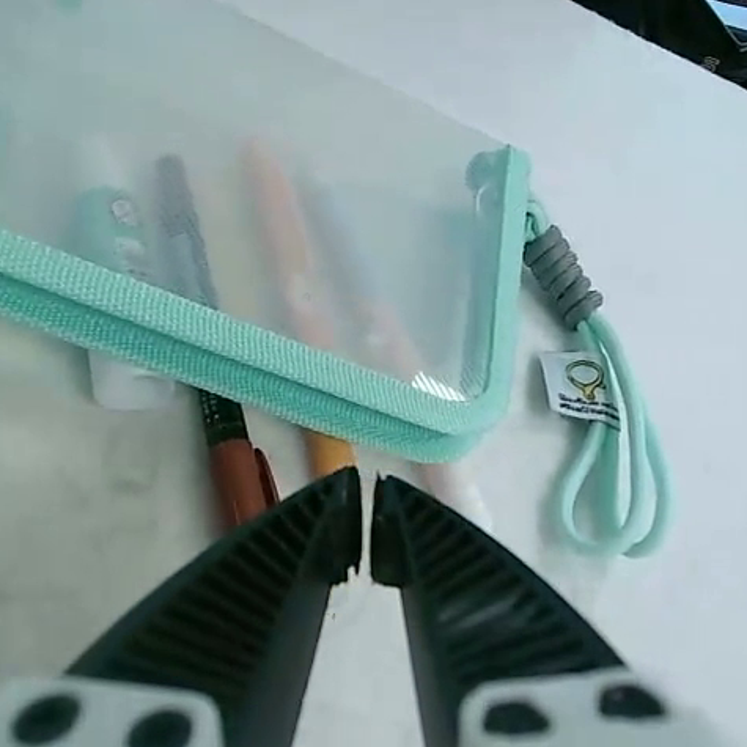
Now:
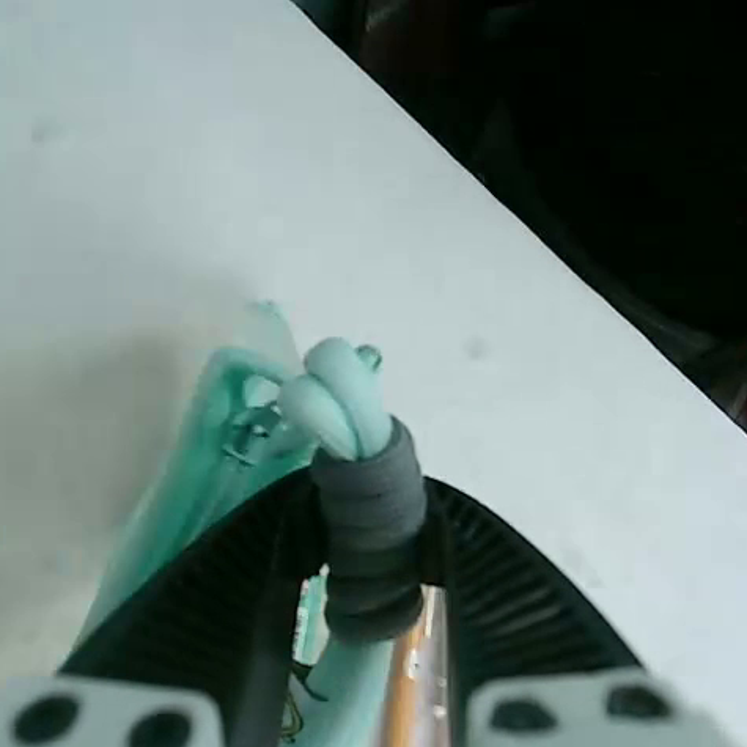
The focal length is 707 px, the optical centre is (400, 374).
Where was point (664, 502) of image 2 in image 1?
[551, 104]
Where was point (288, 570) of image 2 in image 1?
on the gripper
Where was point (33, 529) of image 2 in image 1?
out of view
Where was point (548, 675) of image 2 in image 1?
on the gripper
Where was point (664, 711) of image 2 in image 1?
on the gripper
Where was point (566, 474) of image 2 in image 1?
[425, 87]
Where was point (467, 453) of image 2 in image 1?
[285, 77]
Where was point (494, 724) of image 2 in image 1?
on the gripper
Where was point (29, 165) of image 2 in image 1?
out of view
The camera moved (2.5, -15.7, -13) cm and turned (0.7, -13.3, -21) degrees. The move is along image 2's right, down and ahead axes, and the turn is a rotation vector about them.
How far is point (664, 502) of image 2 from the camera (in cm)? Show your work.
Same point in image 1: (551, 104)
Lens distortion: small
Without the rotation = (551, 104) rotated by (-0.7, 13.3, 21) degrees = (828, 198)
Shift in y = 198 − 502 = -304 px
Pixels from centre = 198 − 374 = -176 px
Depth = (focal length × move down − pixels from centre × move ahead) ÷ shift = (707 × (-15.7) − (-176) × (-13)) ÷ (-304) = (-11099.9 − 2288) ÷ (-304) = -13387.9 ÷ (-304) = 44.0 cm
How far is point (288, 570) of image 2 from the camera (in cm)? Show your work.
Same point in image 1: it moves with the camera, so can't triangulate
Depth ≈ 11.2 cm
